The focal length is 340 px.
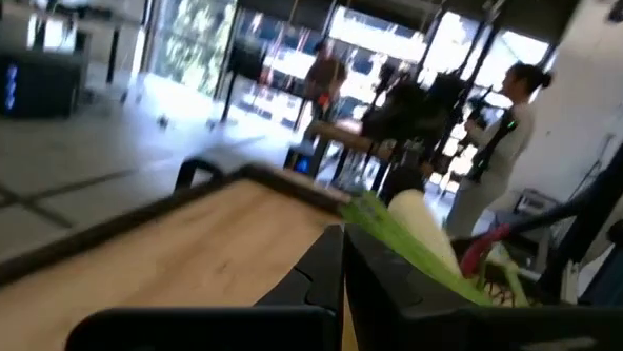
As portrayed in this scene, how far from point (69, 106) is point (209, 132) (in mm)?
1556

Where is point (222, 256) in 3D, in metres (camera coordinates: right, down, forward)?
(-0.135, 0.123, 0.515)

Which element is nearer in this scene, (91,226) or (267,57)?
(91,226)

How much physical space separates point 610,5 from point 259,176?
4.902 metres

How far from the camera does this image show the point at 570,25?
153.09 inches

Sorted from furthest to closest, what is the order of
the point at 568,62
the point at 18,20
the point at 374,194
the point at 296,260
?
the point at 568,62
the point at 18,20
the point at 296,260
the point at 374,194

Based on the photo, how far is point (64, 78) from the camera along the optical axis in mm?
3146

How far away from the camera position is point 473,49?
13.469 ft

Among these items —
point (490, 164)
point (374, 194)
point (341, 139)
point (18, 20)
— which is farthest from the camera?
point (18, 20)

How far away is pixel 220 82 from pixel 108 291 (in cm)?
479.0

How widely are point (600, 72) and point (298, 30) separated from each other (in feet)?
11.900

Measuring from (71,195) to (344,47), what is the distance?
3.540m

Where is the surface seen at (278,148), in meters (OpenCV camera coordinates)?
(-0.445, -0.364, 4.571)

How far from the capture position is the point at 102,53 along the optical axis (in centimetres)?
427.1

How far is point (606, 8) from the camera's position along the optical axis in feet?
12.476

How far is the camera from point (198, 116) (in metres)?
4.759

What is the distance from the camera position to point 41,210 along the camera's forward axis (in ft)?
6.197

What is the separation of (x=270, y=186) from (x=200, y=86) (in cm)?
447.8

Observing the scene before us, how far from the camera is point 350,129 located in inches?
100.07

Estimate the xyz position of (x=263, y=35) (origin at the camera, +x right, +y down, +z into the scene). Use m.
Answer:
(-0.649, -1.892, 4.625)

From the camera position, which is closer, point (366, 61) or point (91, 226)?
point (91, 226)

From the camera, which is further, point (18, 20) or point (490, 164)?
point (18, 20)

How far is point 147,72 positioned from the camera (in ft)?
16.141
